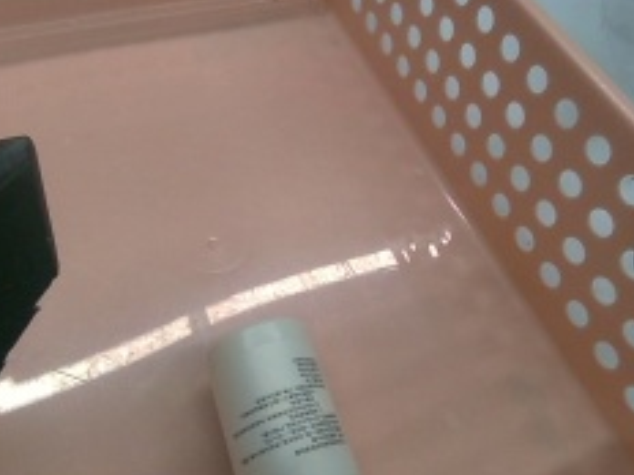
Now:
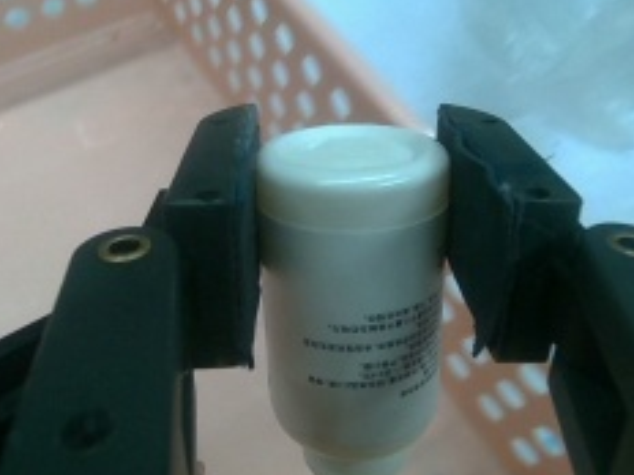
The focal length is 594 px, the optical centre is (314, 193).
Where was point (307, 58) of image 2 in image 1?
[483, 9]
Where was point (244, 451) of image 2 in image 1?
[360, 359]
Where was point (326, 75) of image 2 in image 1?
[501, 23]
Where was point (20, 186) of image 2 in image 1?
[180, 100]
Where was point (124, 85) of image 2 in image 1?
[279, 38]
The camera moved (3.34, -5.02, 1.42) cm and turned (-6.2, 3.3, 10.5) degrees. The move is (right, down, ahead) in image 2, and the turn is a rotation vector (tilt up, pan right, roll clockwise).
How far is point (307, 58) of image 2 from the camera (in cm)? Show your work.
Match in image 1: (483, 9)
Lens distortion: small
With the camera's turn undone = (483, 9) rotated by (6.2, -3.3, -10.5) degrees = (410, -87)
Shift in y = -87 − 58 = -145 px
Pixels from centre = -87 − 193 = -280 px
Depth = (focal length × move down − pixels from centre × move ahead) ÷ shift = (594 × (-5.02) − (-280) × 1.42) ÷ (-145) = (-2981.88 − (-397.6)) ÷ (-145) = -2584.28 ÷ (-145) = 17.8 cm
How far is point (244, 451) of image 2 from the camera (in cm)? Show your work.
Match in image 1: (360, 359)
Lens distortion: small
With the camera's turn undone = (360, 359) rotated by (6.2, -3.3, -10.5) degrees = (348, 284)
Shift in y = 284 − 451 = -167 px
Pixels from centre = 284 − 193 = 91 px
Depth = (focal length × move down − pixels from centre × move ahead) ÷ shift = (594 × (-5.02) − 91 × 1.42) ÷ (-167) = (-2981.88 − 129.22) ÷ (-167) = -3111.1 ÷ (-167) = 18.6 cm
